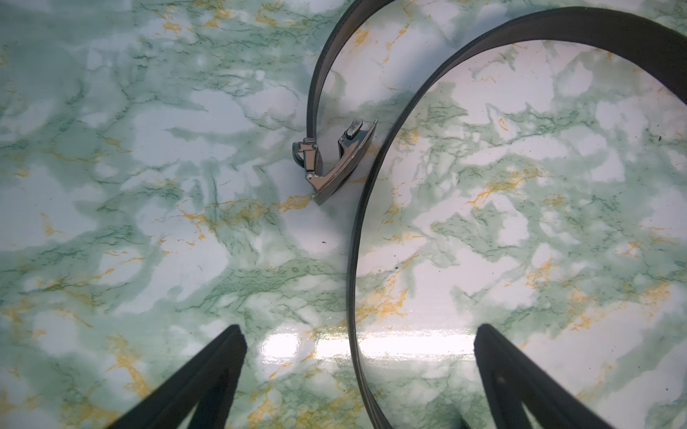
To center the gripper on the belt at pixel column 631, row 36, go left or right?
right
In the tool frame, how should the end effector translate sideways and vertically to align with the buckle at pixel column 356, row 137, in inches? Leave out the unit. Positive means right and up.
(0.1, 2.0)
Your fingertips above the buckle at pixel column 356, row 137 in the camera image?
no
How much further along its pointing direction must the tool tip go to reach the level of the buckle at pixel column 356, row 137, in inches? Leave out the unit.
4.0
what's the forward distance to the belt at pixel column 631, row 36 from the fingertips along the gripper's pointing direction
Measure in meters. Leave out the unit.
0.198
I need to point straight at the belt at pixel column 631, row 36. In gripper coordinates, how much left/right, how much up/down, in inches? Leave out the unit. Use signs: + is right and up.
(10.0, 4.6)
